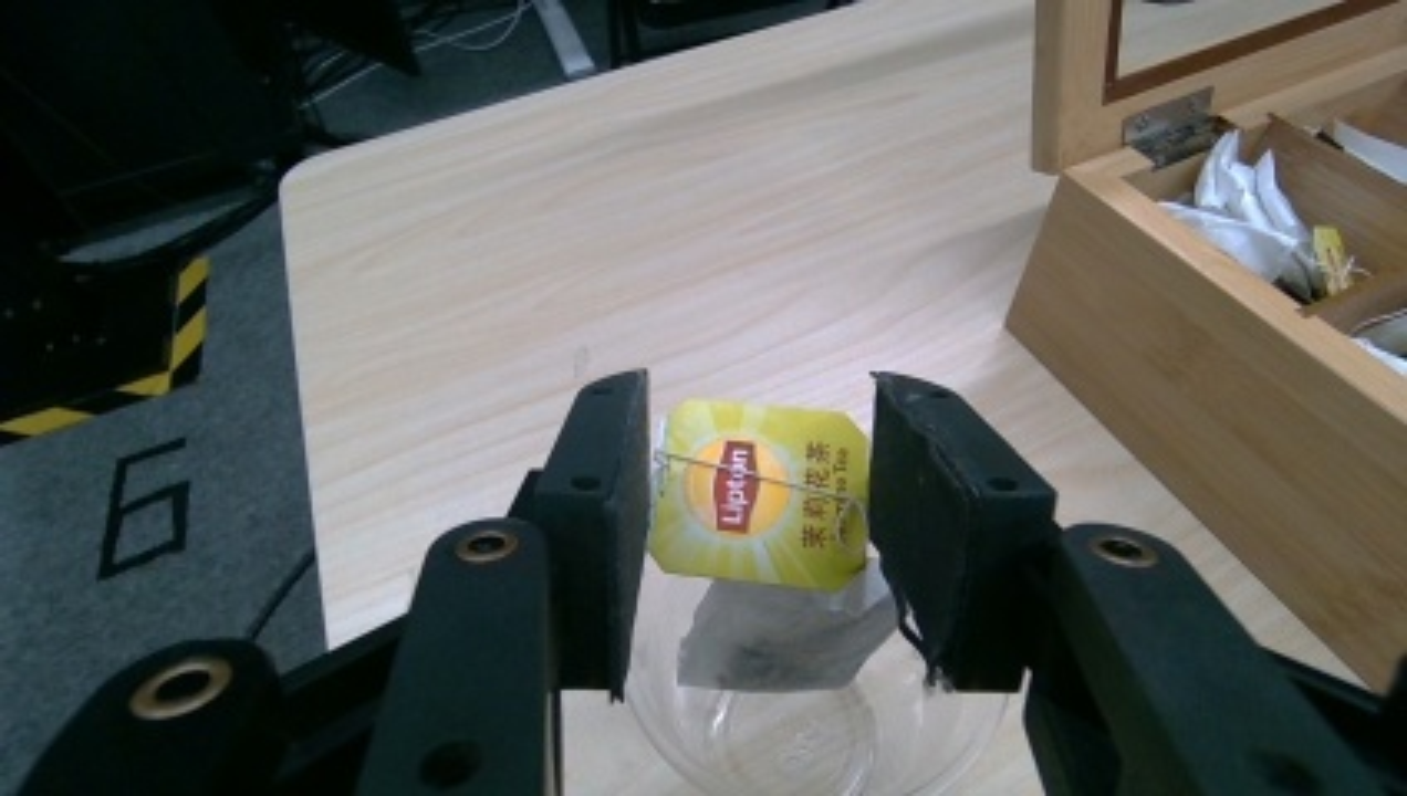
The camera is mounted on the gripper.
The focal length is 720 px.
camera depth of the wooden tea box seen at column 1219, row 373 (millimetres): 210
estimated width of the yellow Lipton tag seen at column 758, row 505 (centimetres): 3.0
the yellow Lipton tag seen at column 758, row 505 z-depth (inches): 4.2
